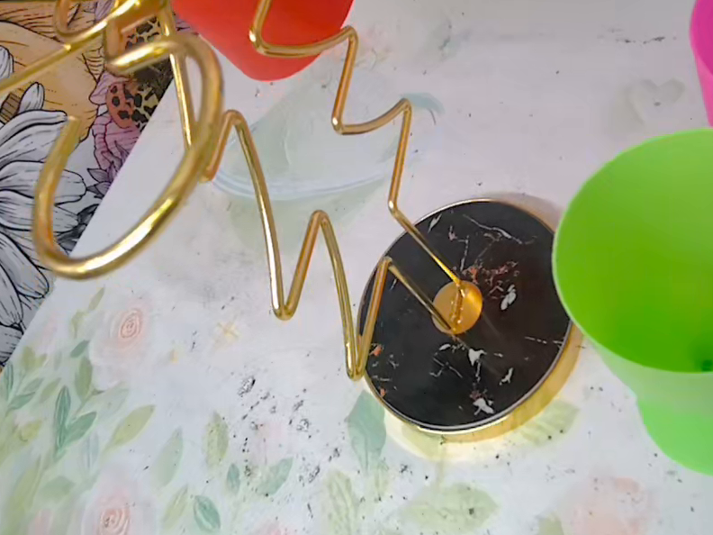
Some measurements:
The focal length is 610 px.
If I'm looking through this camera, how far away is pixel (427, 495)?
approximately 37.5 cm

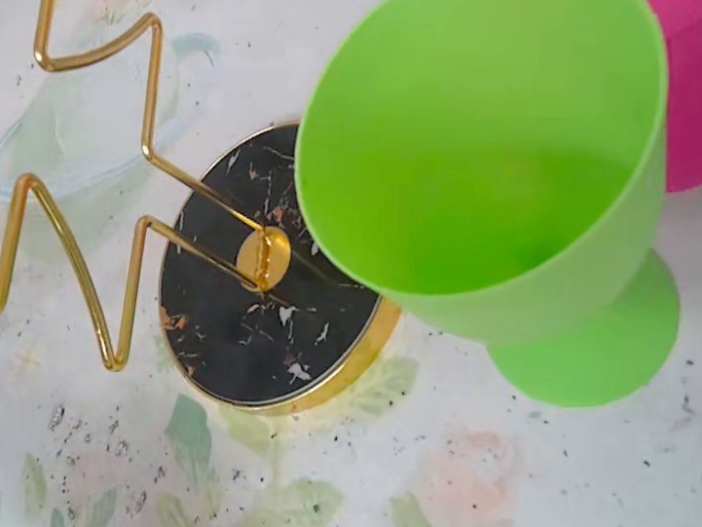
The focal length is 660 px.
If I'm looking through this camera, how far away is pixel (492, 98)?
approximately 20.6 cm

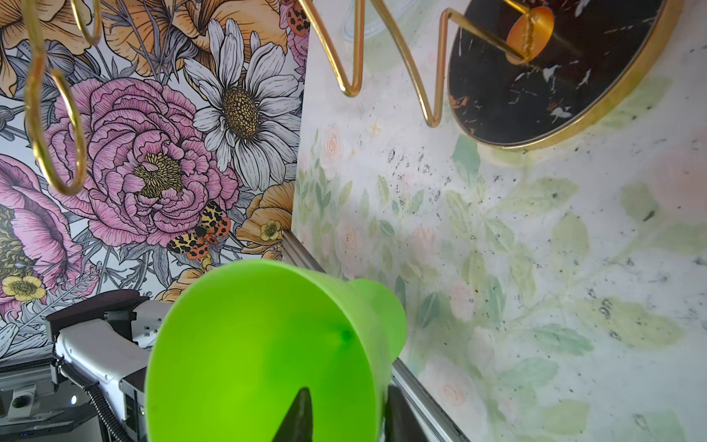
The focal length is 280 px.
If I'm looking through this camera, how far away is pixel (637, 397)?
approximately 18.3 cm

